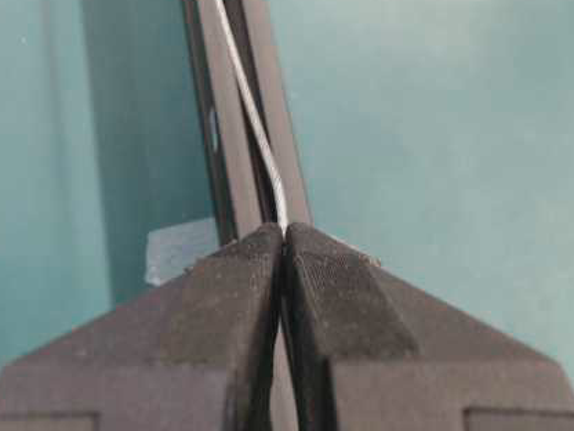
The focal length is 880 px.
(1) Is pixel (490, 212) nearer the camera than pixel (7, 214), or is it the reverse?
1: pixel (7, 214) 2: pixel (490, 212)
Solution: 1
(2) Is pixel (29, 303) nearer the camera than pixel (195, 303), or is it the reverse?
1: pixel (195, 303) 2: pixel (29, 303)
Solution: 1
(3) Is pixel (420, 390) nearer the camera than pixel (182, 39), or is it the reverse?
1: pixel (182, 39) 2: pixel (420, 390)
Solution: 2
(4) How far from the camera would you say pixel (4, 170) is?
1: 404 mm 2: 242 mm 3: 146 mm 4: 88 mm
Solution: 2
